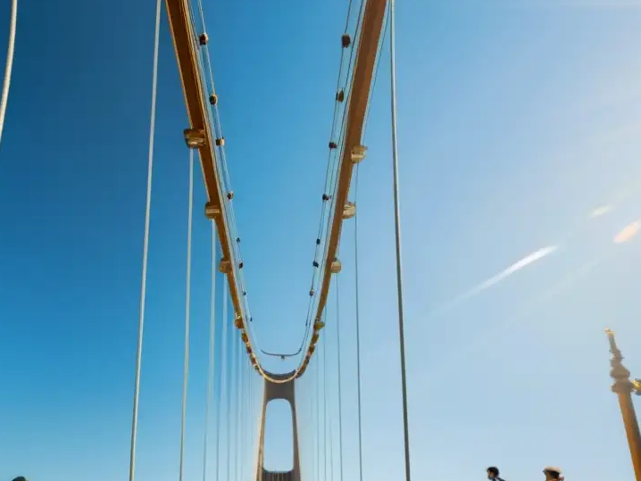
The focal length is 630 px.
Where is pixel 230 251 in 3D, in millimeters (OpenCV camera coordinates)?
(-3554, 428, 24483)

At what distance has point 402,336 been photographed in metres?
9.65

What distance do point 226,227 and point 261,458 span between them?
35.4 meters

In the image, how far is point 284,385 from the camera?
54011 millimetres

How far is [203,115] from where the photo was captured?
16.3 meters

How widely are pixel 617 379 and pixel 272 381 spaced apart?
47.0m

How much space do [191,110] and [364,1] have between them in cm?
529

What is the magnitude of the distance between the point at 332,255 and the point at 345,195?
5.24 meters

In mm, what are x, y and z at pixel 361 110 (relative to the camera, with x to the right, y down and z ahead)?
(977, -3222, 15890)

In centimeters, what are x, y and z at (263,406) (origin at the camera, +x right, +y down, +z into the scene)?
(-488, 1421, 5277)

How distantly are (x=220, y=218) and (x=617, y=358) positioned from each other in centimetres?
1501

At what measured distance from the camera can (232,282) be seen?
27.7 meters

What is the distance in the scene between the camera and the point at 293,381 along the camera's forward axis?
54.3m

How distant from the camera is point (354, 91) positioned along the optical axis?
50.8ft

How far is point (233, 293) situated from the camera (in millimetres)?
29165

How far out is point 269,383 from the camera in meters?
54.1

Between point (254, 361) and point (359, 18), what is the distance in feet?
108

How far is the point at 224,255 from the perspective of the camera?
81.4 feet
